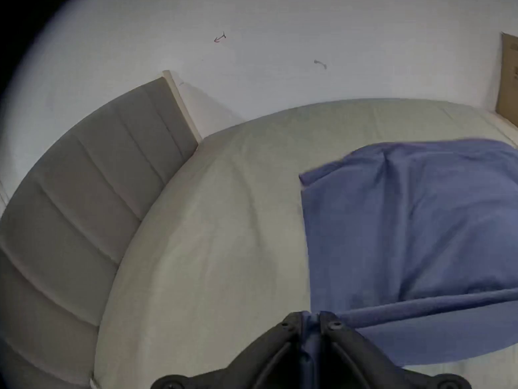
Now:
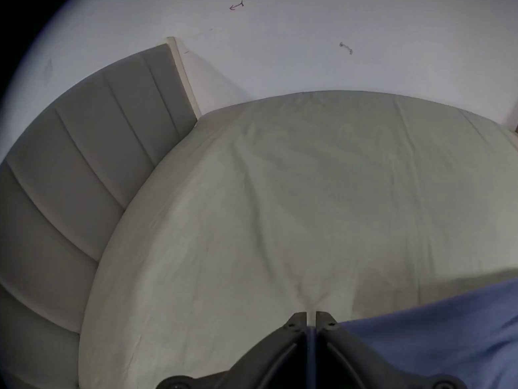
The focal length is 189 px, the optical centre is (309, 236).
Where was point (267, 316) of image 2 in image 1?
[261, 276]
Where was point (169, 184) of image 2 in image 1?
[179, 197]
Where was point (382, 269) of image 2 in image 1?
[350, 232]
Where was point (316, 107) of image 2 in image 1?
[299, 121]
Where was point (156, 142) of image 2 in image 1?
[164, 164]
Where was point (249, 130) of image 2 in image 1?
[244, 147]
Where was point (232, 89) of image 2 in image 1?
[226, 113]
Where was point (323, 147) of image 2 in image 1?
[304, 152]
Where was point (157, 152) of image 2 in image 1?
[166, 173]
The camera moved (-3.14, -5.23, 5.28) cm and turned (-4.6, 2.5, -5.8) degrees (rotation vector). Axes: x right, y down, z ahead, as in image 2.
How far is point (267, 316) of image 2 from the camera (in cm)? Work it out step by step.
Match in image 1: (261, 276)
Lens distortion: too large to triangulate
Depth by eye ≈ 16.5 cm
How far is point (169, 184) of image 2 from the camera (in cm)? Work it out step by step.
Match in image 1: (179, 197)
Lens distortion: too large to triangulate
Depth by eye ≈ 32.0 cm
